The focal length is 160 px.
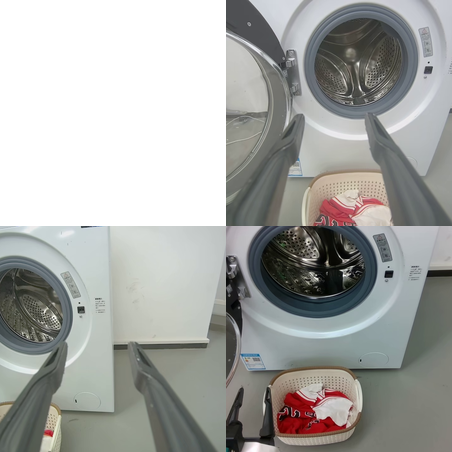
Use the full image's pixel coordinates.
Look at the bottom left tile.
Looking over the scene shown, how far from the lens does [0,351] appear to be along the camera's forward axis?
567 mm

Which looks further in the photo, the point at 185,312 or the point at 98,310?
the point at 185,312

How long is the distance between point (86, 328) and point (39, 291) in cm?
50.9

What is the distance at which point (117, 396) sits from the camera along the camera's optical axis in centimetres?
80.4

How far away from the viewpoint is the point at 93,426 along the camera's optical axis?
25.59 inches

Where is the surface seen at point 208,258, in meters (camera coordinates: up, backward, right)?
(0.468, -0.950, 0.552)

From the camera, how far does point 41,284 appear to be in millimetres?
815

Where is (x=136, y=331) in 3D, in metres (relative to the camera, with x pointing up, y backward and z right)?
(0.053, -1.156, 0.164)

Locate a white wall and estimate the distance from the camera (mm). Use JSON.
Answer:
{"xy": [162, 282], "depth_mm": 1008}

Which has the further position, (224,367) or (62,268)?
(224,367)

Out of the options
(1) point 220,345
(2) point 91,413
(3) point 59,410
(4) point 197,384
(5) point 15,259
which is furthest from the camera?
(1) point 220,345

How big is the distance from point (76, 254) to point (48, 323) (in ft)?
1.966

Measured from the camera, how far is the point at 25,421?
0.057 m

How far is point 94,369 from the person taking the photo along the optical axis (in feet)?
1.885

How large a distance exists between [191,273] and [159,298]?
23.1 cm

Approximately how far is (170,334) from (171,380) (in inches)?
15.00

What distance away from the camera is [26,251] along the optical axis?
0.417 meters

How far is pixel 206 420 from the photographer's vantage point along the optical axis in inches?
26.90
